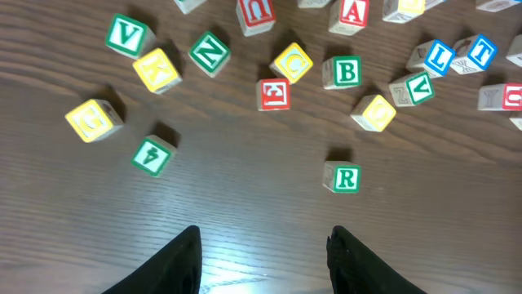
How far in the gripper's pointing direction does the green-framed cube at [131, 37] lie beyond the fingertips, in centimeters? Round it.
19 cm.
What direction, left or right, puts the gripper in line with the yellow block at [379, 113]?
Right.
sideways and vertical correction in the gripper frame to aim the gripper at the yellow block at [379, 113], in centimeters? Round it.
Right 13 cm / down 2 cm.
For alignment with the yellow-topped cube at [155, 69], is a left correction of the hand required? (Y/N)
Y.
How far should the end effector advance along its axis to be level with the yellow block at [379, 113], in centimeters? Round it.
20 cm.
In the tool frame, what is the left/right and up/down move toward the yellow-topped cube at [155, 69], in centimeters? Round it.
Left 10 cm / up 3 cm.
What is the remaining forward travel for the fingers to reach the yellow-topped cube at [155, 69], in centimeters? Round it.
18 cm.
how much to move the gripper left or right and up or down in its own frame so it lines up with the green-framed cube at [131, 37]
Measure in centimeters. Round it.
Left 12 cm / up 6 cm.
